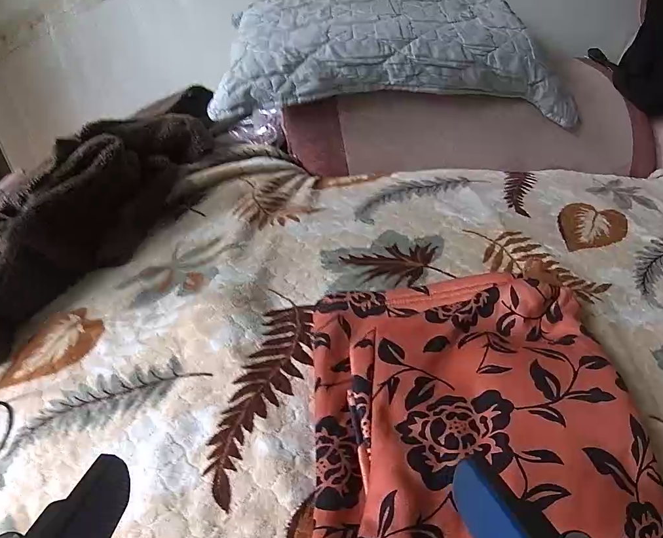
The distance from the camera to point (266, 158) minus the distance to point (257, 465) comes out to 45 centimeters.
The estimated depth of point (457, 184) from the camera is 62 centimeters.
The range from the camera to point (603, 519) is 15 centimeters.
